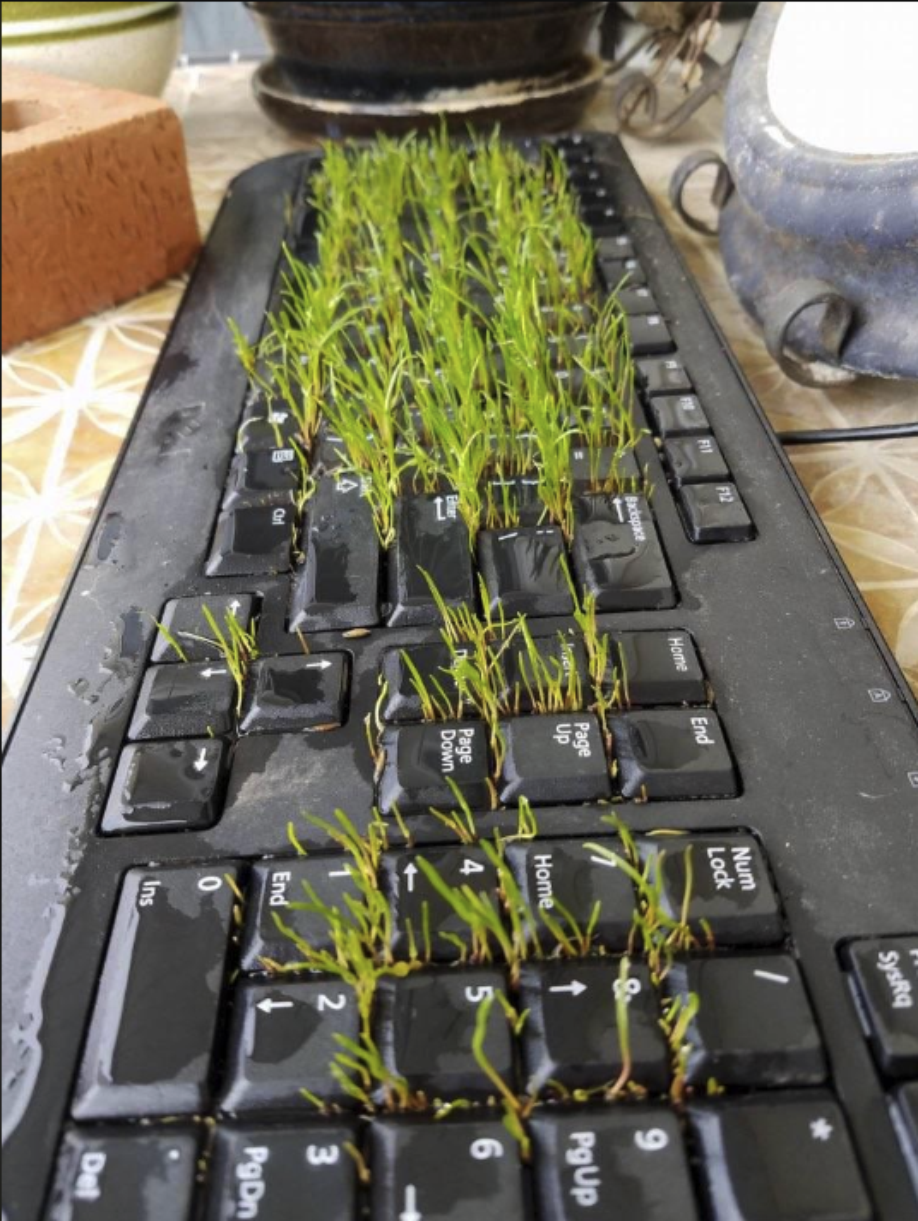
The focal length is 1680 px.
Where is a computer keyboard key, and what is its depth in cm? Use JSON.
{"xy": [160, 995], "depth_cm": 19.8}
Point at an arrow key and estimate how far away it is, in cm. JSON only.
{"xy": [590, 1024], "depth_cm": 19.2}
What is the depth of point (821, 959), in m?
0.200
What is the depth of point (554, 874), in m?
0.208
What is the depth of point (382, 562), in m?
0.262
